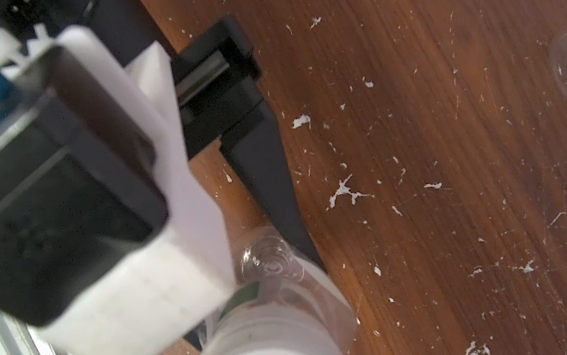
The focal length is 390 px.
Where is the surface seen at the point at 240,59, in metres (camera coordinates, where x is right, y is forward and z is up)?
(-0.016, 0.141, 0.038)

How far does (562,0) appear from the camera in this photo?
1.066ft

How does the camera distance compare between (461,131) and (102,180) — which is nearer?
(102,180)

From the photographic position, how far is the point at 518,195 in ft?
1.015

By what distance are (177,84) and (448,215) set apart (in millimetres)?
239

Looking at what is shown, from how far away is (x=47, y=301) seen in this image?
0.192ft

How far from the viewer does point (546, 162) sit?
1.028ft

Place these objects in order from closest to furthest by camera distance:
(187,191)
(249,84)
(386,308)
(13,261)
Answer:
(13,261)
(187,191)
(249,84)
(386,308)

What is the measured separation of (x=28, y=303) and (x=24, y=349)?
0.911 feet

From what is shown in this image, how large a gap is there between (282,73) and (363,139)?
7.7cm

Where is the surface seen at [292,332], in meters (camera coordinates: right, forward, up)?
(0.002, 0.082, -0.031)

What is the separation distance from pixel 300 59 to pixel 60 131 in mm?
269

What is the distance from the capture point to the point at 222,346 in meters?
0.079

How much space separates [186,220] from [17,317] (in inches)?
1.21

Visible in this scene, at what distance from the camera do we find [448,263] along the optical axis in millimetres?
300

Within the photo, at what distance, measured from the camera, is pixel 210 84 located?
0.457 feet

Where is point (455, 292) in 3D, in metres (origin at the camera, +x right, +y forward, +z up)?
(0.128, 0.299, -0.082)

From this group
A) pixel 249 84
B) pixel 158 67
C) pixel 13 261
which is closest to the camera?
pixel 13 261

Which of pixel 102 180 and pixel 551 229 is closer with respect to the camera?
pixel 102 180

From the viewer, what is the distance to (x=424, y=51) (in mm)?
312

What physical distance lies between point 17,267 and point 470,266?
12.19 inches

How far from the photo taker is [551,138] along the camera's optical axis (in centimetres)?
31.5
